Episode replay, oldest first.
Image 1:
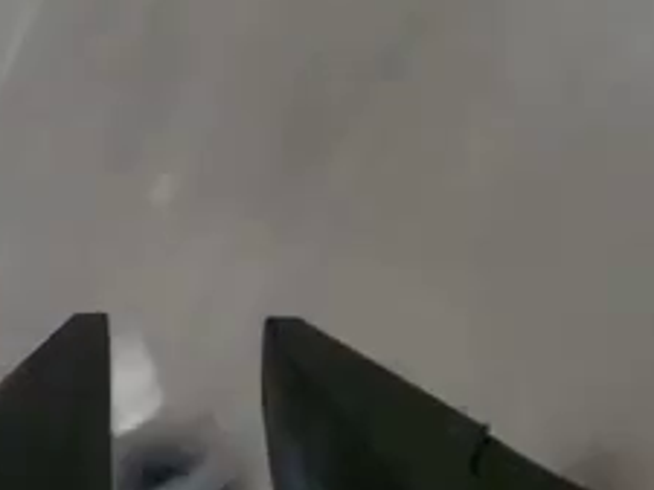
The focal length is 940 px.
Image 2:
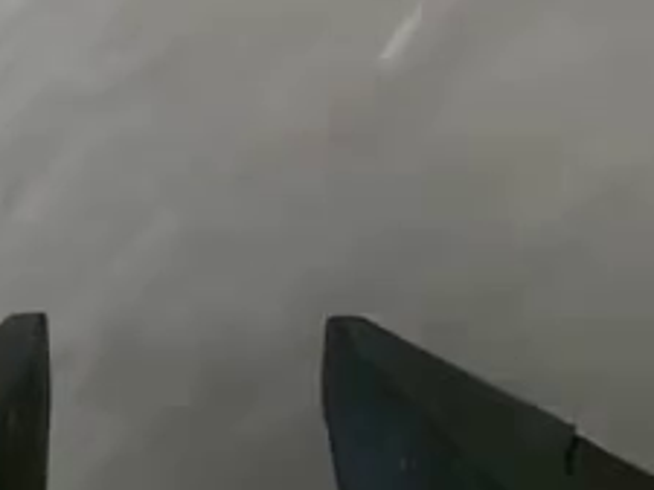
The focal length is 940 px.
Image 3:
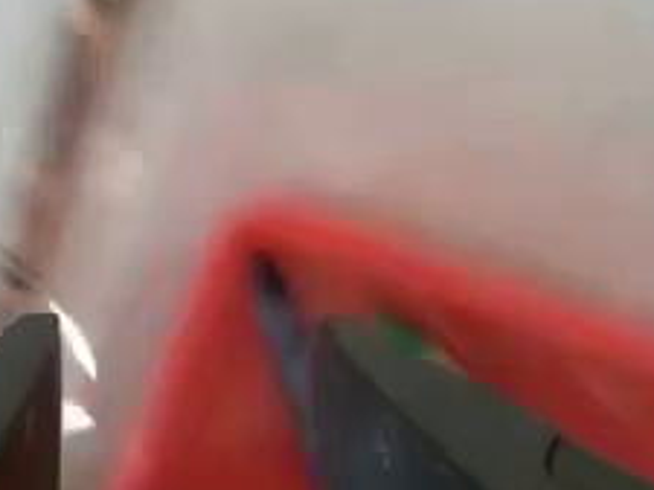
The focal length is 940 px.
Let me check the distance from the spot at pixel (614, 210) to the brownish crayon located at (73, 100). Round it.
Approx. 12 cm.
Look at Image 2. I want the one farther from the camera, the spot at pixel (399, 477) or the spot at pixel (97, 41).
The spot at pixel (97, 41).
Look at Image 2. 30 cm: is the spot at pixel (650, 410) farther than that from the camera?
Nope.
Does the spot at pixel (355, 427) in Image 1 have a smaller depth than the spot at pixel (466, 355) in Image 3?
Yep.
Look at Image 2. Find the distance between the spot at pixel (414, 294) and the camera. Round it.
Approx. 12 cm.
